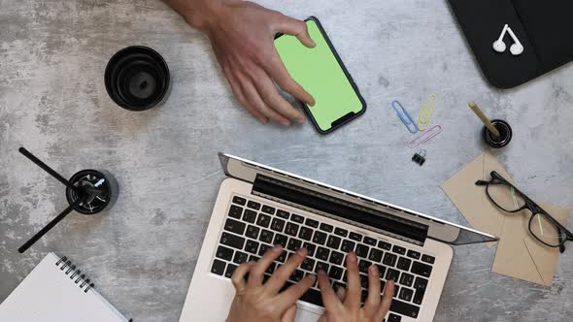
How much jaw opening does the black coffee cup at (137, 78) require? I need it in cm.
8.3 cm
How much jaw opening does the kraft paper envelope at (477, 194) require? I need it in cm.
11.3 cm
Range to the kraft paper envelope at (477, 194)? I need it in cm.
106.6 cm
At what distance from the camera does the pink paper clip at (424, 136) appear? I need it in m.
1.071 m
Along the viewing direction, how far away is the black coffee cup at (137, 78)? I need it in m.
1.071 m
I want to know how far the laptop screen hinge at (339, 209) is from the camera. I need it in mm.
1035 mm
